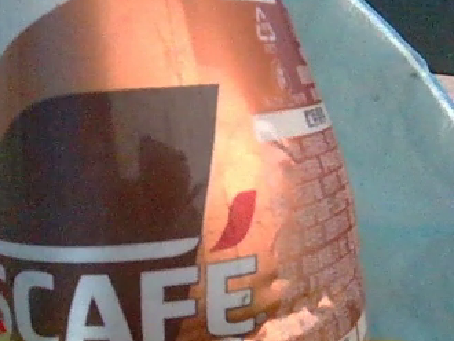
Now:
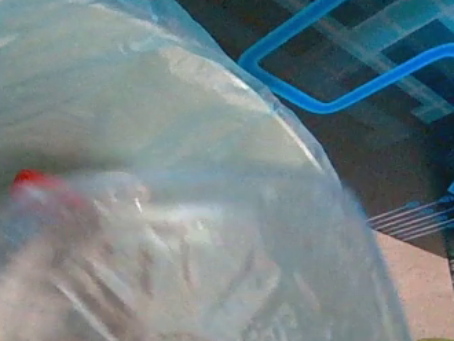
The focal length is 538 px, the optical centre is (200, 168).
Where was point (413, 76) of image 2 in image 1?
out of view
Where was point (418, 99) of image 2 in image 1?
out of view
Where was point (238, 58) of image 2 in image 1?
out of view
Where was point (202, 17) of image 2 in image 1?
out of view
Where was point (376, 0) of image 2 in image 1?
out of view
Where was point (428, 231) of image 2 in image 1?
out of view
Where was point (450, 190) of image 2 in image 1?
out of view
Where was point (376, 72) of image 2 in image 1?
out of view
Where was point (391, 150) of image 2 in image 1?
out of view
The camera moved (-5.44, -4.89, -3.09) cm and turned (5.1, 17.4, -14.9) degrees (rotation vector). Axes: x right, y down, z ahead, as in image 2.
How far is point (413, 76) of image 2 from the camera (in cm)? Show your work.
In image 1: out of view, so can't triangulate
Depth: about 47.8 cm
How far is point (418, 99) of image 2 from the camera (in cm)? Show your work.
In image 1: out of view, so can't triangulate
Depth: about 51.0 cm
